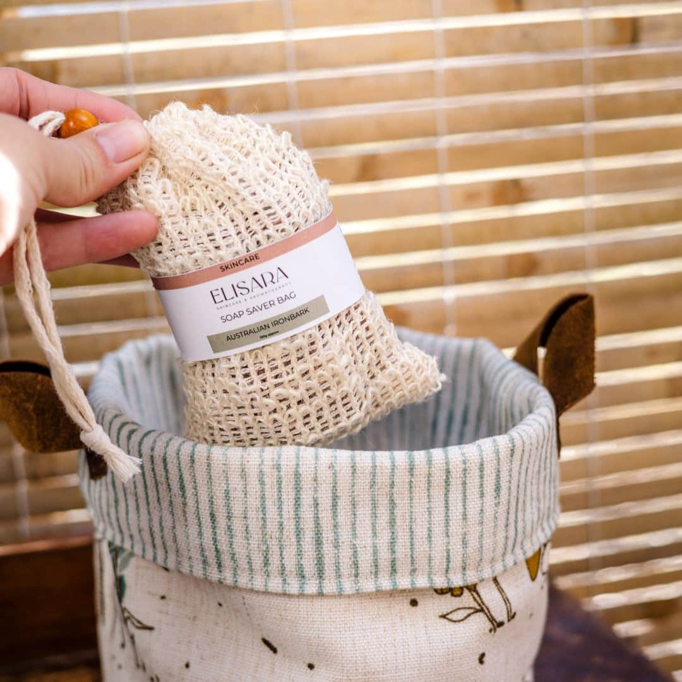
[request] Estimate the distance between the camera and the striped fabric cuff.
Options: 35.6 inches | 16.3 inches | 7.5 inches | 3.4 inches
[reply] 16.3 inches
[request] what is distance of the white label paper to the camera
Options: 16.4 inches | 11.6 inches
[reply] 16.4 inches
[request] Give me the depth of the surface at (422, 550).
Options: 24.8 inches | 16.6 inches | 55.8 inches | 37.2 inches
[reply] 16.6 inches
[request] From where the camera sits, does the sisal mesh bag at (243, 216) lie nearer than the brown suede tab at (564, 350)?
Options: Yes | No
[reply] Yes
